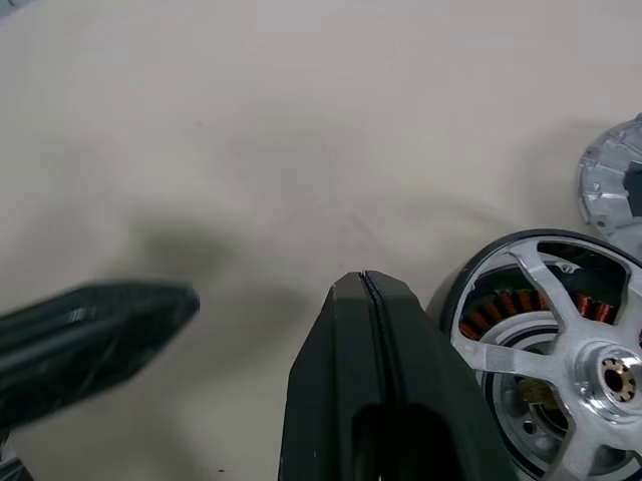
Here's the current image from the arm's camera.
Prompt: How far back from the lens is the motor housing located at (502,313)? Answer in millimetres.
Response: About 130mm.

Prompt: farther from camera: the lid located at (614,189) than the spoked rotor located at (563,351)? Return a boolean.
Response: True

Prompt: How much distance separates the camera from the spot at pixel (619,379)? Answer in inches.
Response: 4.0in, roughly.

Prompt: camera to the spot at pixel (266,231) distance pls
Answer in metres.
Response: 0.189m.

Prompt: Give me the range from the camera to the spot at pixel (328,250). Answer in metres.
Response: Its depth is about 0.178m.

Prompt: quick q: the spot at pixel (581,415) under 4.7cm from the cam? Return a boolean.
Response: False

